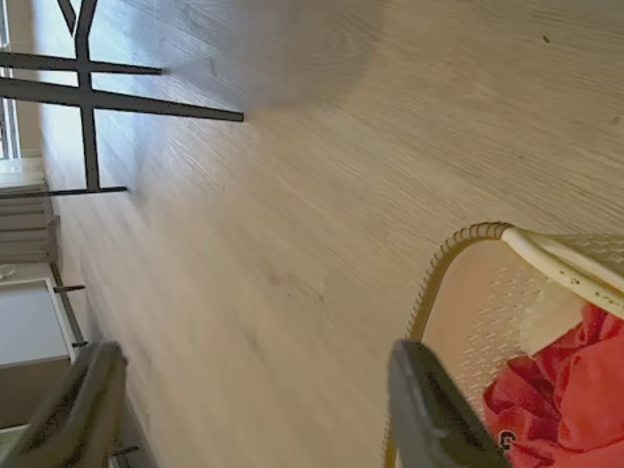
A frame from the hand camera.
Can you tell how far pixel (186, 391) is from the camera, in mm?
About 1624 mm.
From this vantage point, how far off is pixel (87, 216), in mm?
About 2590 mm.
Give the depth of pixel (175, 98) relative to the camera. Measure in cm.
About 144.6 cm.
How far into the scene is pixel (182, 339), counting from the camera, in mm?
About 1618 mm.
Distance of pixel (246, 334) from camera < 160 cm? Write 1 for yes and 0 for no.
1
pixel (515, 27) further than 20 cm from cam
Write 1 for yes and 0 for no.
1
